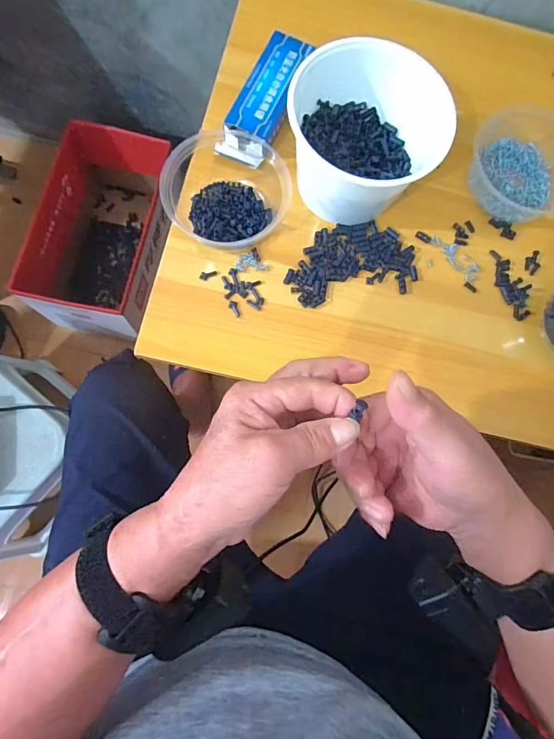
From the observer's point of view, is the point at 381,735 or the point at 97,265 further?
the point at 97,265

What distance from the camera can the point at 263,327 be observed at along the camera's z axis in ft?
1.573

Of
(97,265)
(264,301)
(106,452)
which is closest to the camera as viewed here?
(106,452)

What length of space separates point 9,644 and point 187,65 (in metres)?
0.907

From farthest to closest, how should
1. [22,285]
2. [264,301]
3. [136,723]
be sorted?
[22,285] → [264,301] → [136,723]

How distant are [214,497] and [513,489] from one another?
0.175 metres

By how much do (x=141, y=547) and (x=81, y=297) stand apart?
0.858 m

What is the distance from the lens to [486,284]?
50.6cm

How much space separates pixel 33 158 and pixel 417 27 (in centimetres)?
88.6

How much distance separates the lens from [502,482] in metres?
0.243

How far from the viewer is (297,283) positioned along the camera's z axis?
1.597 ft

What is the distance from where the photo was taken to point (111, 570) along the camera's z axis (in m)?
0.231

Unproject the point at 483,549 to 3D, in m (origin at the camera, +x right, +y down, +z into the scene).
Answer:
(0.133, 0.116, 0.269)

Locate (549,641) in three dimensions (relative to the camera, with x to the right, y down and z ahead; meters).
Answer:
(0.176, 0.176, 0.271)

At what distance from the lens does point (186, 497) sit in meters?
0.228

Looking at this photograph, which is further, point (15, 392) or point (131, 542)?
point (15, 392)

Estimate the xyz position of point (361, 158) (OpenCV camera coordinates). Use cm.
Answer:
(9.8, -24.4, 48.6)

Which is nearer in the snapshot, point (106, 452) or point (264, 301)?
point (106, 452)

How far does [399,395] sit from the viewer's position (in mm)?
223

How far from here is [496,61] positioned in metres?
0.581

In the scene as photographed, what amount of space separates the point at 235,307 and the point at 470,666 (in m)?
0.428

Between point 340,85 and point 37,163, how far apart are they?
0.868m

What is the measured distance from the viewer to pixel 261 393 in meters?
0.246
